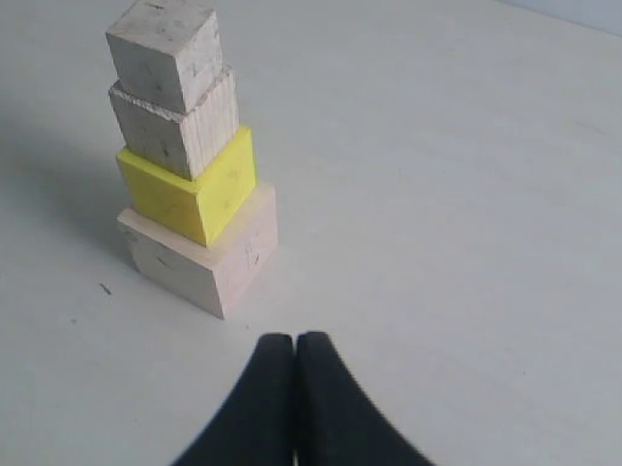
1. What's the camera's distance to the point at <488, 104> in centimetres?
57.5 cm
2. At what distance from the camera does the point at <171, 342> appear in centimetres?
44.6 cm
3. What depth would a depth sensor at the camera report for the point at <134, 16> in centimetres?
29.3 cm
4. Please tell me the depth of the point at <407, 205> as seen from the camera. Give it in centimetres.
51.2 cm
5. What depth would a depth sensor at the camera report for the point at <107, 443> in centimetres?
40.8 cm
6. which one closer to camera, the point at <443, 234> or the point at <116, 465>?
the point at <116, 465>
